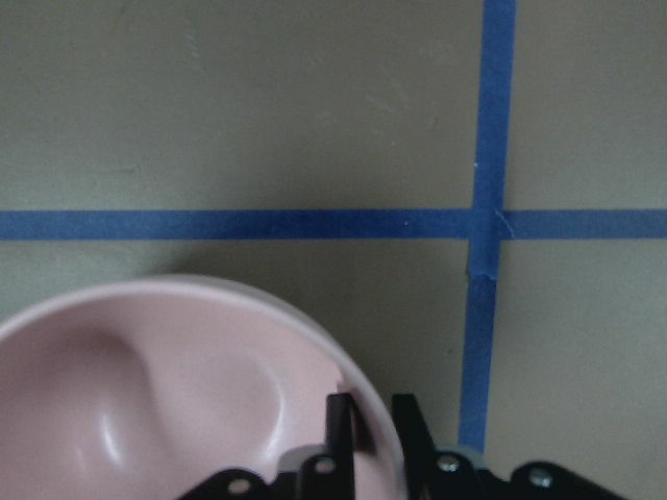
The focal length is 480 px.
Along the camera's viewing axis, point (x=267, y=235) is 16.4 cm out.
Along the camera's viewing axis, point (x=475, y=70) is 15.2 cm out.
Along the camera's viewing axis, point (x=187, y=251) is 16.5 cm out.
